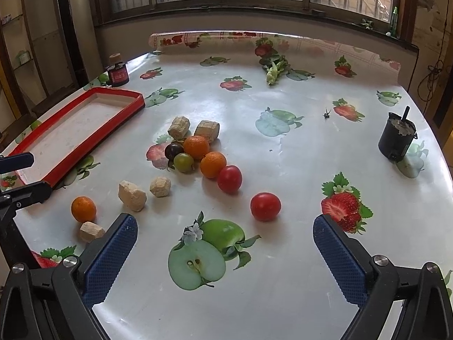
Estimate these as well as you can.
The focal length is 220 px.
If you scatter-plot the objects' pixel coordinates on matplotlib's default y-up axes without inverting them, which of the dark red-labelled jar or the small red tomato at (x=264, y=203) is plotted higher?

the small red tomato

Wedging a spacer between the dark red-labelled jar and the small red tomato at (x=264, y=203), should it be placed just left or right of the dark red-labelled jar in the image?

right

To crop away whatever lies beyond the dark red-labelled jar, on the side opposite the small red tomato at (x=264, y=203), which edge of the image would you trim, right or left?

left

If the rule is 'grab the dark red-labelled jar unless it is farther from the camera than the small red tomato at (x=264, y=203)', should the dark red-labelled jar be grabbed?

no

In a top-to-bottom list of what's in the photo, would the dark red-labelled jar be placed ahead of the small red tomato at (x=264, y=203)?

yes

